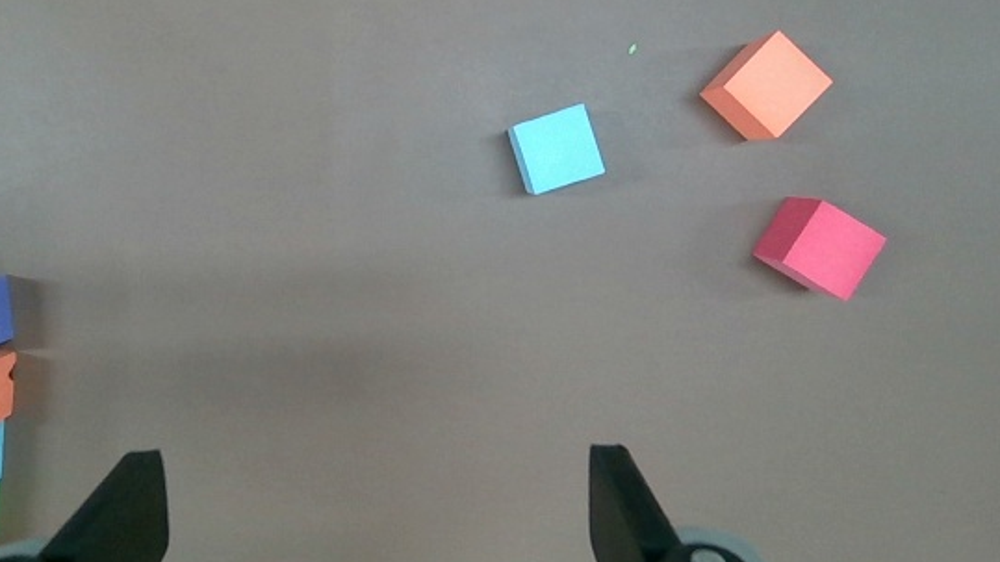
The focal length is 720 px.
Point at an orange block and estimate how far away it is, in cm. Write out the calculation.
Location: (761, 93)
Endpoints: (734, 57), (798, 118)
Apparent size = sqrt((798 - 734)**2 + (118 - 57)**2) = 88 px
Actual size ~ 7.0 cm
Depth = focal length * actual size / apparent size = 720 * 7.0 / 88 = 57.3 cm
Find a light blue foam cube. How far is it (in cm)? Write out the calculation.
Location: (555, 145)
Endpoints: (519, 162), (595, 138)
Apparent size = sqrt((595 - 519)**2 + (162 - 138)**2) = 80 px
Actual size ~ 6.3 cm
Depth = focal length * actual size / apparent size = 720 * 6.3 / 80 = 56.7 cm
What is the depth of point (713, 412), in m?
0.635
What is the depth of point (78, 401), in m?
0.656
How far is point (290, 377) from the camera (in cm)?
64.8
